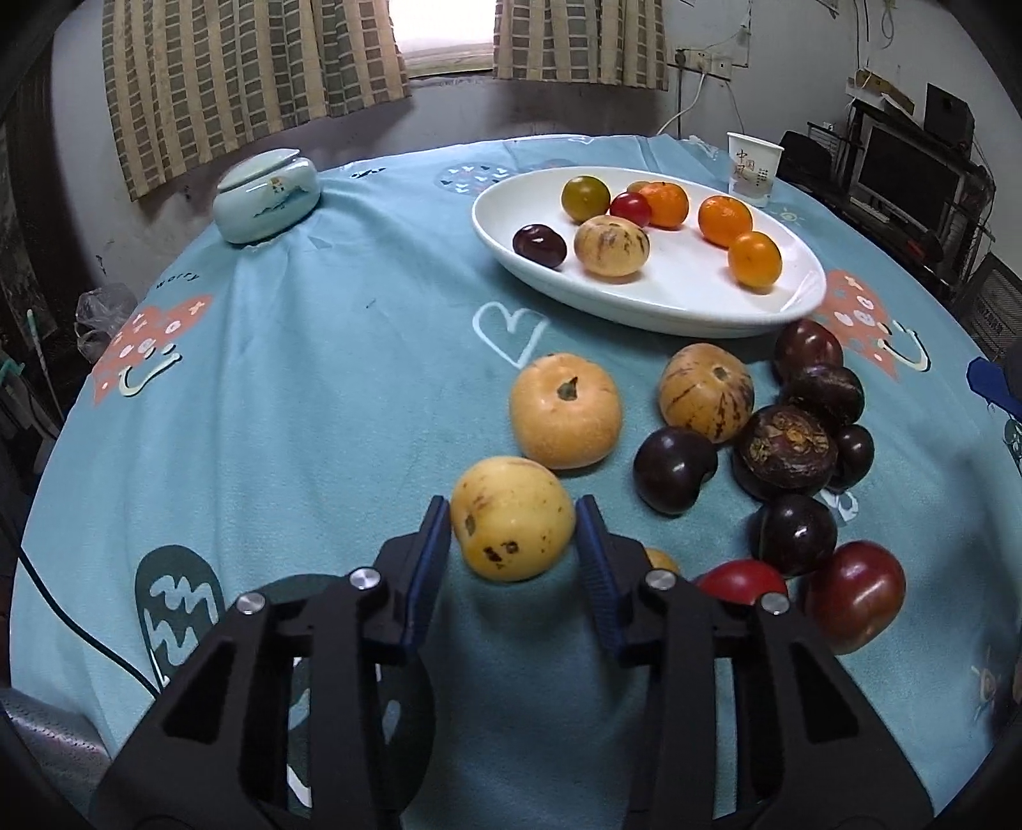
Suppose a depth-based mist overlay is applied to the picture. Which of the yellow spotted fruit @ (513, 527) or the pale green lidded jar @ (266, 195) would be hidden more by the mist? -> The pale green lidded jar
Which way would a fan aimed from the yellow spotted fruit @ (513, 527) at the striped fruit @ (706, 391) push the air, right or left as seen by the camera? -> Right
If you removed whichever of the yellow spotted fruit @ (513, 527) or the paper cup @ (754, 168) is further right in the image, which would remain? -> The yellow spotted fruit
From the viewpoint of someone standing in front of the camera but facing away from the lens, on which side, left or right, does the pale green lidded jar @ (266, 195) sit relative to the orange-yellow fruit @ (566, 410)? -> Left
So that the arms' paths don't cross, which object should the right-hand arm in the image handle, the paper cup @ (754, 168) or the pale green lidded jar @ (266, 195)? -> The paper cup
